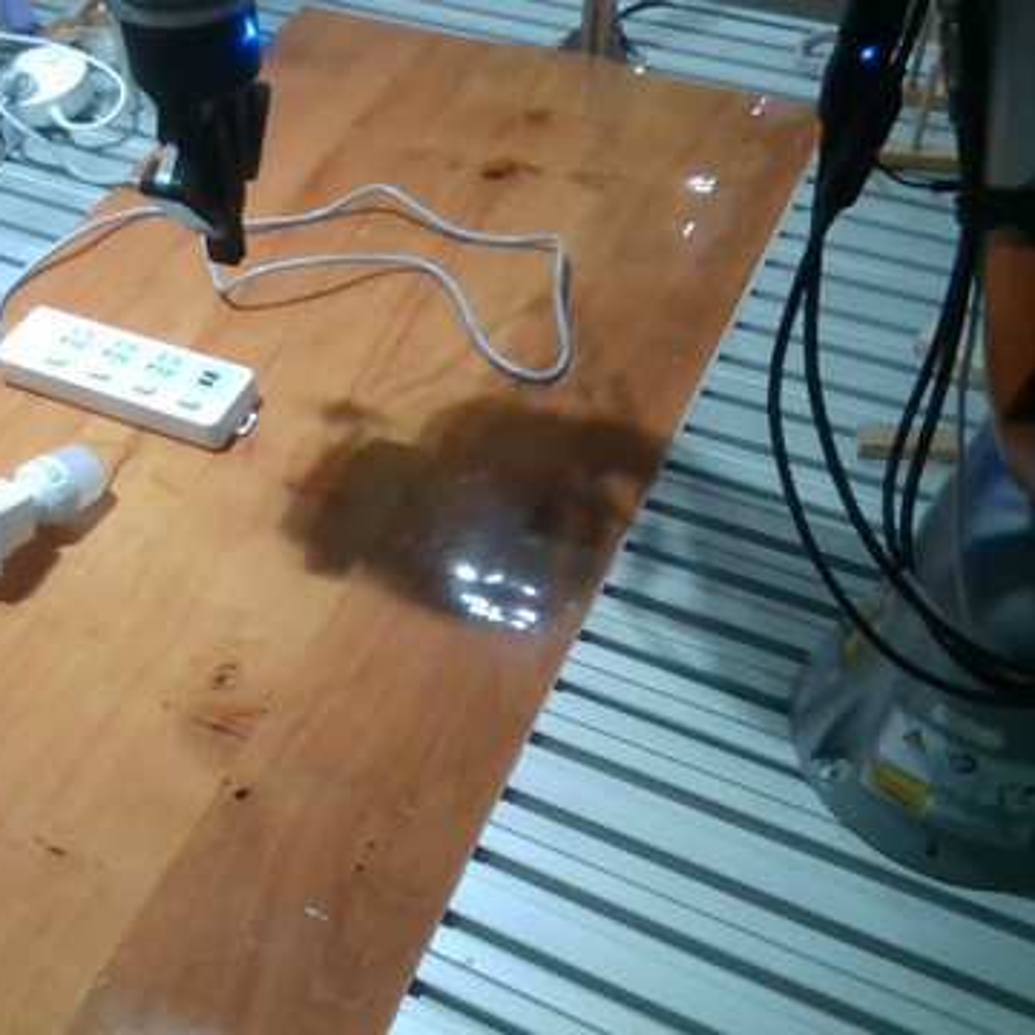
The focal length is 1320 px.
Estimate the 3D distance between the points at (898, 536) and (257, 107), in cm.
45.3
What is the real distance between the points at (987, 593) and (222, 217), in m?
0.477
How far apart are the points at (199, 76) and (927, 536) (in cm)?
45.9
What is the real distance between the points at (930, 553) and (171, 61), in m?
0.479
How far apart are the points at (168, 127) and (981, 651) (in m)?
0.516
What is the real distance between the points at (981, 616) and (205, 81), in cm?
49.3
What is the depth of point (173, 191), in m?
0.736
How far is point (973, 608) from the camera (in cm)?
66.8
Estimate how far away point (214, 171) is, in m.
0.772
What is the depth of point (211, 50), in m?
0.707
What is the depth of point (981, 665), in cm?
66.9
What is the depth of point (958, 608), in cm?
67.3
